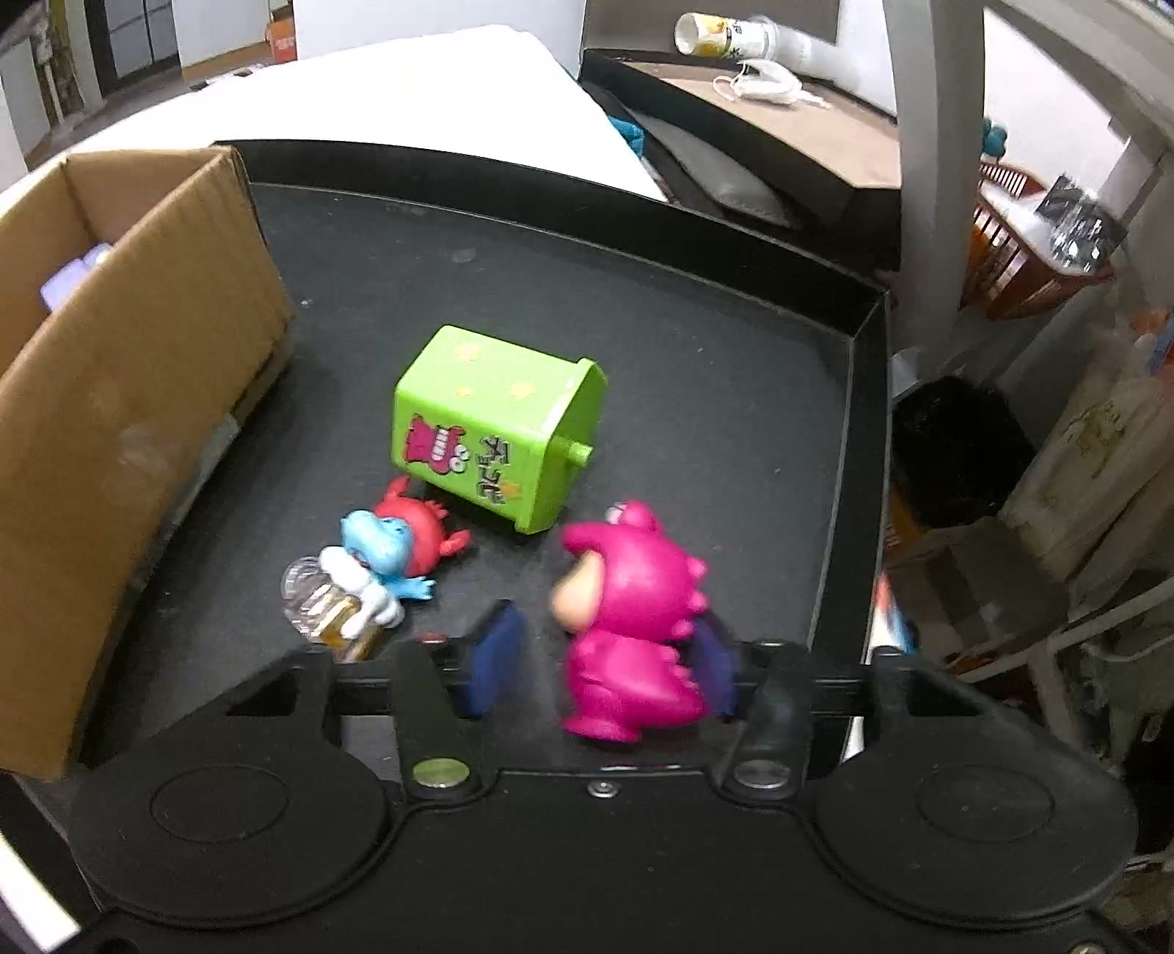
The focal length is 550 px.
Tell me if the green toy bin is wider than 10 cm.
nope
How far off is the dark side table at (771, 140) from whoever took this picture?
33.0 cm
Give me the direct distance from the green toy bin at (500, 434) to the dark side table.
33.9 cm
